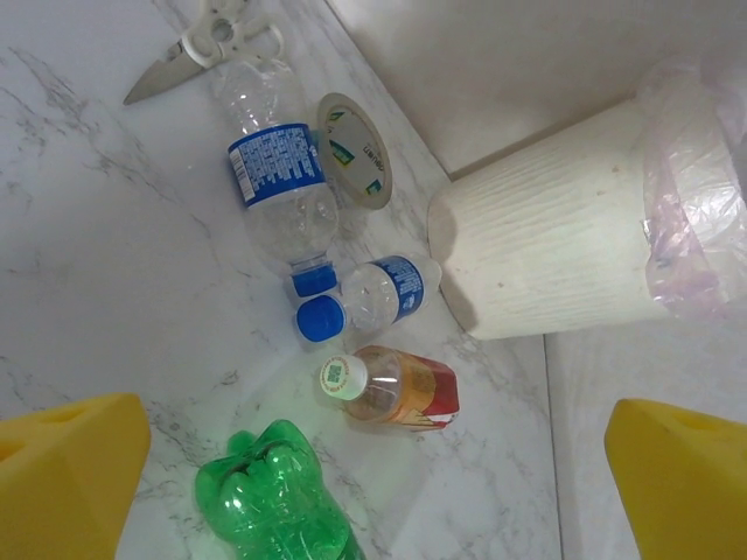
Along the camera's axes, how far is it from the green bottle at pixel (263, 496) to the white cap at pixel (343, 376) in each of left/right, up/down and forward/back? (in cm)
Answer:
Right: 3.3 cm / up: 3.9 cm / forward: 9.0 cm.
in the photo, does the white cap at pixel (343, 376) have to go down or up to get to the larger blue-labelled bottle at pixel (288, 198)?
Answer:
Up.
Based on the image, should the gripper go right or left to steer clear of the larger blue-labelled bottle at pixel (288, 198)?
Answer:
Right.
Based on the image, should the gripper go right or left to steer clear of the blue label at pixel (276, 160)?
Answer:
Right.
